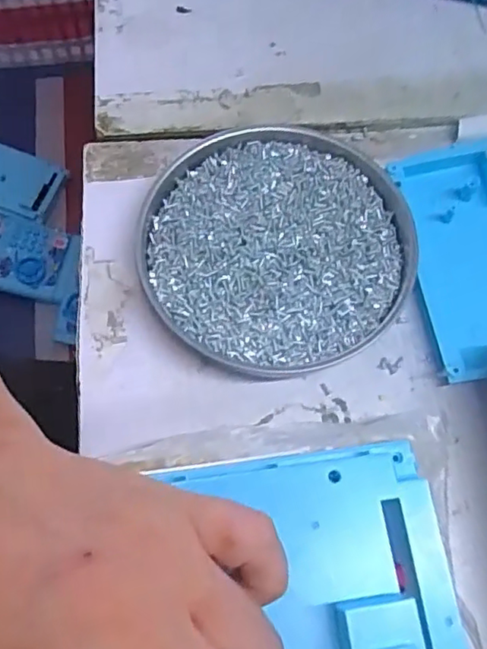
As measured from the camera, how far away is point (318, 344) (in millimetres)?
289

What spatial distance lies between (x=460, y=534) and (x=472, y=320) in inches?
4.16

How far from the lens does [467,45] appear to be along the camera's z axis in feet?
1.19

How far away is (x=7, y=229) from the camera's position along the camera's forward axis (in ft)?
3.35

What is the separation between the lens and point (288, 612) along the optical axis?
0.21m

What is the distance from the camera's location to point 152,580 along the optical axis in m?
0.16

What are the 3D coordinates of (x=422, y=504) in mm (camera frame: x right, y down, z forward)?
(65, 66, 221)

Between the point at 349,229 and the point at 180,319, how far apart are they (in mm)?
103

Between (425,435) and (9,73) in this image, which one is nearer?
(425,435)

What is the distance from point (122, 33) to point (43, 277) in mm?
695

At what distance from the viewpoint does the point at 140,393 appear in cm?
29.3

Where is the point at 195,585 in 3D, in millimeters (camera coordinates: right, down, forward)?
(-13, 71, 165)

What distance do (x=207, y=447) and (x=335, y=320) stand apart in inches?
3.64

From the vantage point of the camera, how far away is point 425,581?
0.694 ft

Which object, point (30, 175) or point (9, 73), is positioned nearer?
point (30, 175)

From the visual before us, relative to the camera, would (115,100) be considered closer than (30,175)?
Yes

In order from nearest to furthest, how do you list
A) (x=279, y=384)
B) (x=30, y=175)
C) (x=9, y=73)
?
(x=279, y=384) < (x=30, y=175) < (x=9, y=73)

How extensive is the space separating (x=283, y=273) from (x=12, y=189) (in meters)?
0.88

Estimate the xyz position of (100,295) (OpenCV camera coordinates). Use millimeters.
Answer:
(-74, -15, 309)

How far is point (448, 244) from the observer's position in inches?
12.72

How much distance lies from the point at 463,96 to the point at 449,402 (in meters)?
0.18

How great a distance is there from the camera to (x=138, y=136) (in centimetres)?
33.9

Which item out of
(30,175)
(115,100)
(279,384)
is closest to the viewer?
(279,384)
